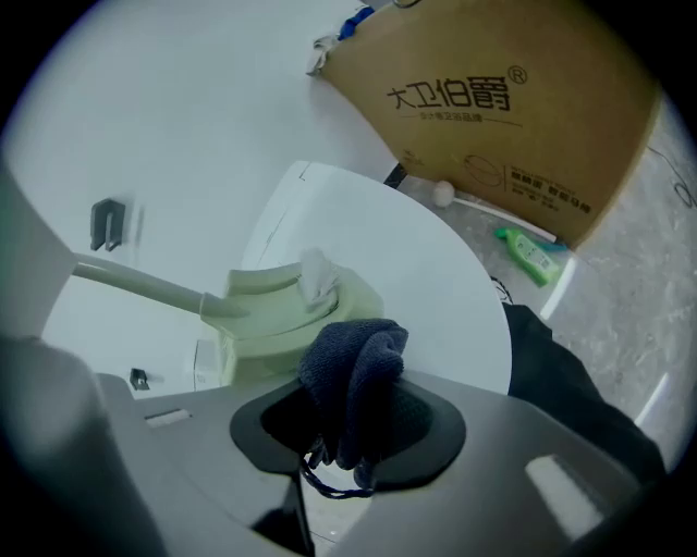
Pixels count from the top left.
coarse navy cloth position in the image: (354, 382)
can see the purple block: N
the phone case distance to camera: not in view
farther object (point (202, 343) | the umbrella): umbrella not visible
